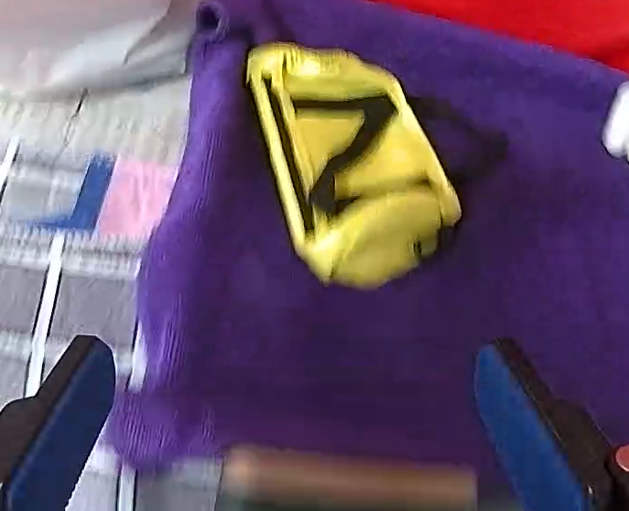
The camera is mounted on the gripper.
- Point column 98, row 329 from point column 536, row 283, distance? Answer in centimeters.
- ~19.6 centimetres
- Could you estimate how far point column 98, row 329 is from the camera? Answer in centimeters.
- Point column 98, row 329 sits about 21.4 centimetres away.
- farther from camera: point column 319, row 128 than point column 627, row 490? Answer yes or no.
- Yes
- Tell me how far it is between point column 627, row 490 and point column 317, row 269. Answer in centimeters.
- I'd say 15.7 centimetres.
